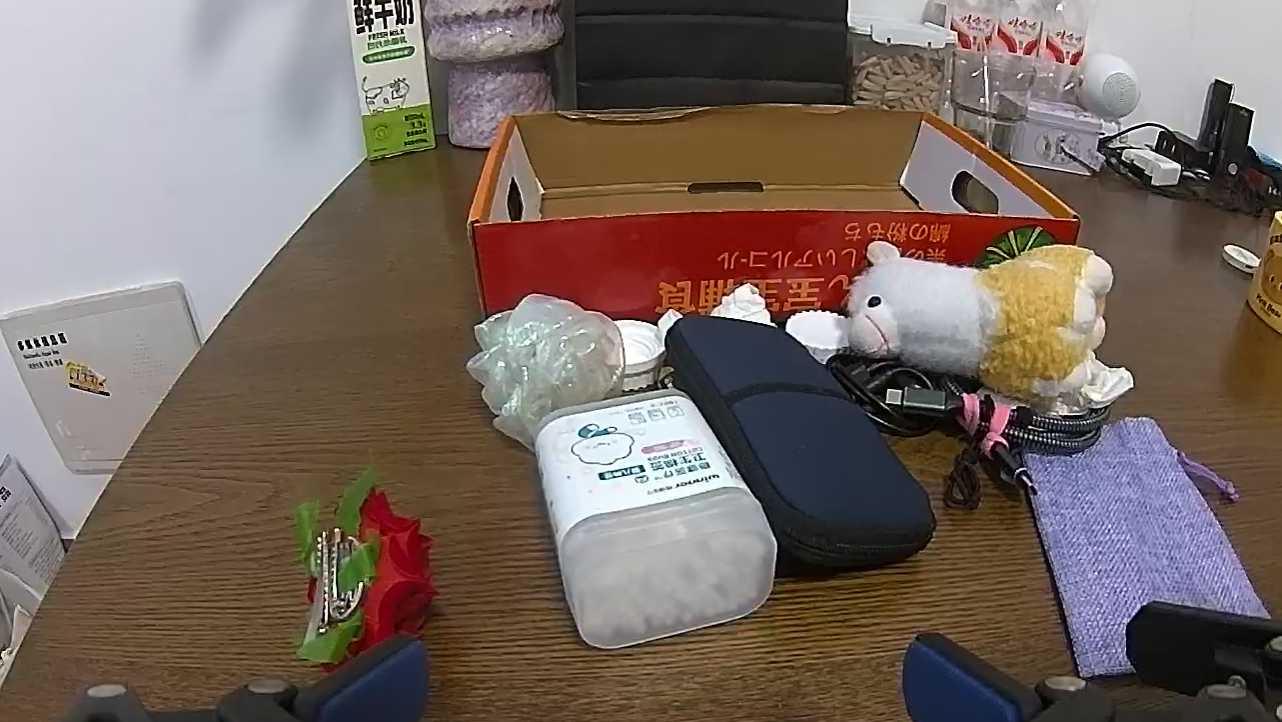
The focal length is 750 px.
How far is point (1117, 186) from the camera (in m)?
0.66
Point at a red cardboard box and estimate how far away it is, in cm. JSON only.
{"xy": [786, 227], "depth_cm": 34.9}
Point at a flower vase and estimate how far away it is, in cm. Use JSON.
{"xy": [493, 5], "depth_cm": 57.5}
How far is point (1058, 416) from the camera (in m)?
0.32
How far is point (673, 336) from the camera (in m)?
0.32
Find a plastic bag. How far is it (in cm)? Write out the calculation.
Position in the image: (549, 353)
Edge pixels: (484, 400), (608, 318)
Size in the image = sqrt((608 - 484)**2 + (400 - 318)**2) = 149 px
Actual size ~ 6.3 cm
Depth = focal length * actual size / size in the image = 750 * 6.3 / 149 = 31.7 cm
